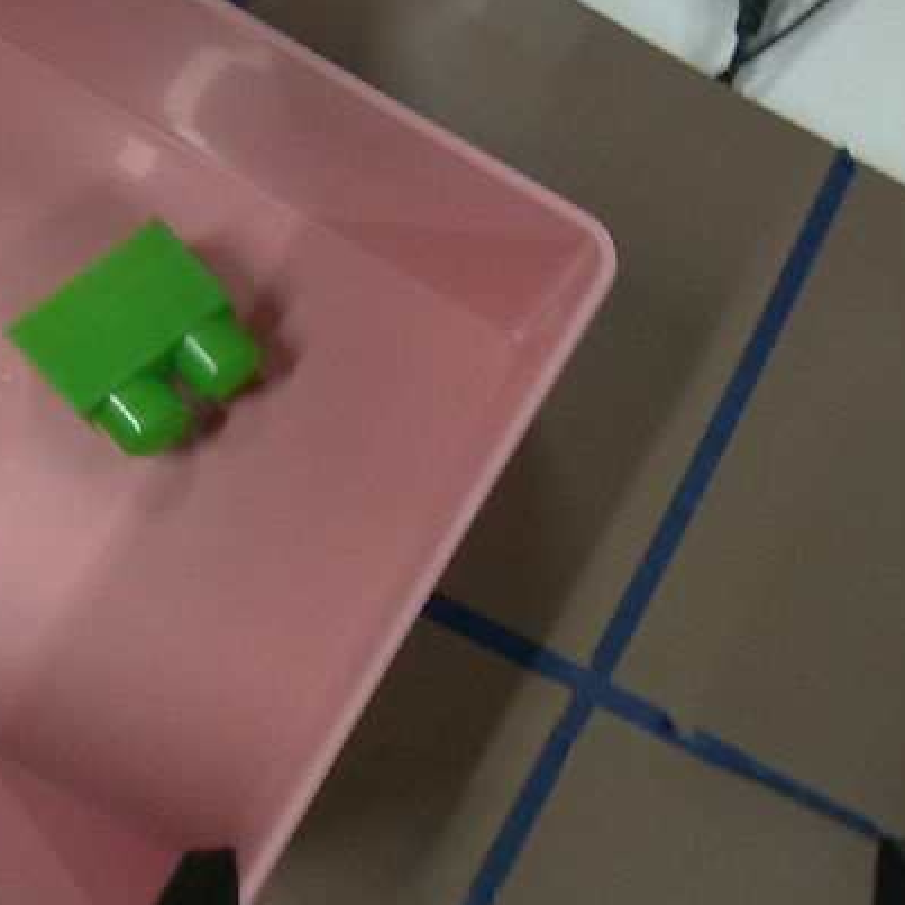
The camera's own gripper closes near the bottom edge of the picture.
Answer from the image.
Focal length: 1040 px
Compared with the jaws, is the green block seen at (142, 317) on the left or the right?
The answer is left.
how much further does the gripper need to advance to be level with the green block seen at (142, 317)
Approximately 18.9 centimeters.
